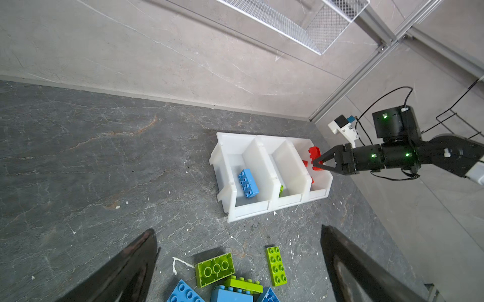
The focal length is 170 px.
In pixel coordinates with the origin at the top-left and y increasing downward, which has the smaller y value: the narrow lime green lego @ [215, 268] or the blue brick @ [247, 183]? The blue brick.
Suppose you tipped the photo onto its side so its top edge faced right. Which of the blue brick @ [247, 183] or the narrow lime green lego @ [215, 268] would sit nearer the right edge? The blue brick.
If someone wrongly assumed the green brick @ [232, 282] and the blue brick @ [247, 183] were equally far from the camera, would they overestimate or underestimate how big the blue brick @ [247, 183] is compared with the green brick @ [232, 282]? Underestimate.
